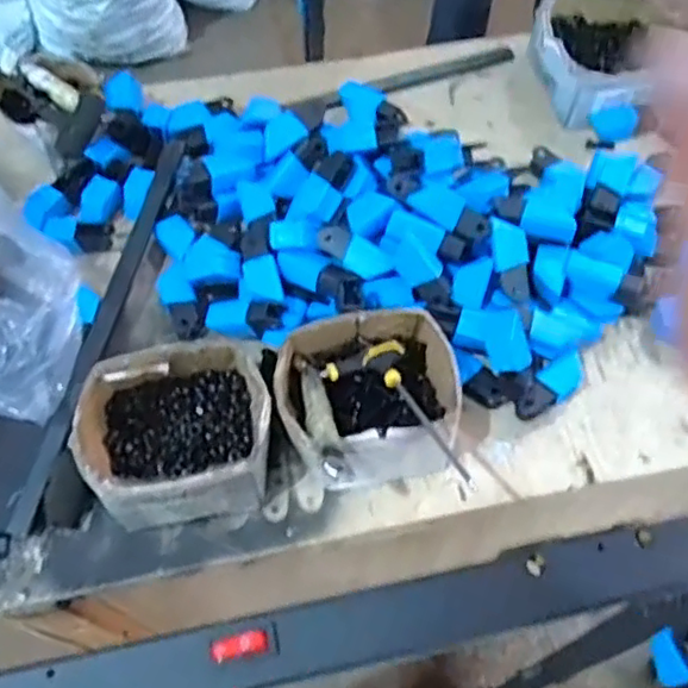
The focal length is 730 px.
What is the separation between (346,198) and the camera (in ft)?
2.480

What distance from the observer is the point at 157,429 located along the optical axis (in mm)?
685

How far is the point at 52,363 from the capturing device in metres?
0.684

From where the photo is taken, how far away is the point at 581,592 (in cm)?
32.0

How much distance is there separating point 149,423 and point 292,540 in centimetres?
17.3

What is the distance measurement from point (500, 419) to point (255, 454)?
0.823 ft

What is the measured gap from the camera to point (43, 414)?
0.669m

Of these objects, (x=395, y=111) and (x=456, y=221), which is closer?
(x=456, y=221)

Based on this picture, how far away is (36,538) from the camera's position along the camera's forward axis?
64.7 centimetres

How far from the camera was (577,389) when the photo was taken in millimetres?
726

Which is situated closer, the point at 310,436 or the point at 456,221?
the point at 310,436

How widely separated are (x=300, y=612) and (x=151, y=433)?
1.321 feet

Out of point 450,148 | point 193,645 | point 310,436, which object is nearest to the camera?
point 193,645

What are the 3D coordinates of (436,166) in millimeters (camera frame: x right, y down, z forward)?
(97, -186, 770)

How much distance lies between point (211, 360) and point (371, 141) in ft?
0.949

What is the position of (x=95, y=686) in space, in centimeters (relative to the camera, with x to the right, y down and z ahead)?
(-10.3, 14.2, 30.4)

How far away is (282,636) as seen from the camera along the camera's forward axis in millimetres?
308

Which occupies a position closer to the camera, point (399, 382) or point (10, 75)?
point (399, 382)

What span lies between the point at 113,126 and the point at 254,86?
21.2 centimetres

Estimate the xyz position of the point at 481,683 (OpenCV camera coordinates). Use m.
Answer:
(0.230, 0.569, 1.231)

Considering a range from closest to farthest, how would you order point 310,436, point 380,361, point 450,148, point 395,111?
point 310,436 < point 380,361 < point 450,148 < point 395,111

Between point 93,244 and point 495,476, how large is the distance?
19.26 inches

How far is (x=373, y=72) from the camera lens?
957 mm
